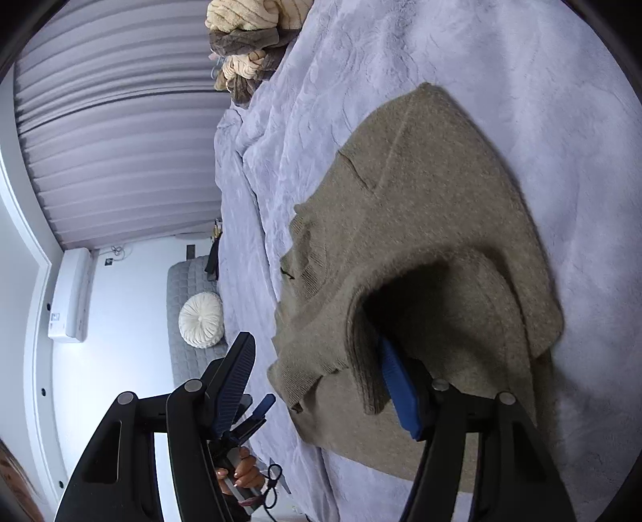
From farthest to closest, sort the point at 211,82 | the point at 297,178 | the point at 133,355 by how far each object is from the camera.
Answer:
the point at 133,355 > the point at 211,82 > the point at 297,178

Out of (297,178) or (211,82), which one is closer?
(297,178)

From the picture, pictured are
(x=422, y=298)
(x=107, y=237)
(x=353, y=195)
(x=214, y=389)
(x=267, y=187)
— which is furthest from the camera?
(x=107, y=237)

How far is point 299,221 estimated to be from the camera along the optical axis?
0.284 m

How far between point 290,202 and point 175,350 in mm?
1591

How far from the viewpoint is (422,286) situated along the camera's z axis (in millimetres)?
130

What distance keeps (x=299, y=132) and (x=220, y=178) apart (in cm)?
113.7

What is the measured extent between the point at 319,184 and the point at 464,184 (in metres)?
0.165

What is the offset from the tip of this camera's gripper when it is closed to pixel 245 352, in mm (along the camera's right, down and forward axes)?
(-31, -1, -29)

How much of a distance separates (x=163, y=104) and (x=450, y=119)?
175.7 centimetres

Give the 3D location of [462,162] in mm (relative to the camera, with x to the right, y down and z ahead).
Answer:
(74, -55, 99)

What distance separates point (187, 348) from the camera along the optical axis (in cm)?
143.4

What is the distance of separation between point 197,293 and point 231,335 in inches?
22.47

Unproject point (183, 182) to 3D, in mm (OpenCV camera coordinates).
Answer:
(-1062, -727, 1689)

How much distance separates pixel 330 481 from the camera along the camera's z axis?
0.327m

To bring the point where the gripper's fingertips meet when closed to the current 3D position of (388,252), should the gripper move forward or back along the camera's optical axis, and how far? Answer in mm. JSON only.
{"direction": "forward", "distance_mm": 32}

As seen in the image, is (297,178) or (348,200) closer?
(348,200)

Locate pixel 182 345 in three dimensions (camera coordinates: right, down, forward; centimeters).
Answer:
(-90.3, 49.7, 144.4)

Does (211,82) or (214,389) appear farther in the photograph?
(211,82)

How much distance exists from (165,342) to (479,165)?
206.9cm

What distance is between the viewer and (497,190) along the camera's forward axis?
86 mm

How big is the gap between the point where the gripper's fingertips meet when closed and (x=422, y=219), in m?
0.091

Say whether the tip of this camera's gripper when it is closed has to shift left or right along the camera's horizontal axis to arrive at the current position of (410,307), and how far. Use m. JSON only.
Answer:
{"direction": "right", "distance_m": 0.057}

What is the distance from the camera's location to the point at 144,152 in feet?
4.256

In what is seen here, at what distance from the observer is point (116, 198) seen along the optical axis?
1.473 meters

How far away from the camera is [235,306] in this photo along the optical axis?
3.152 ft

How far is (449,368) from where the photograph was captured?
0.401 ft
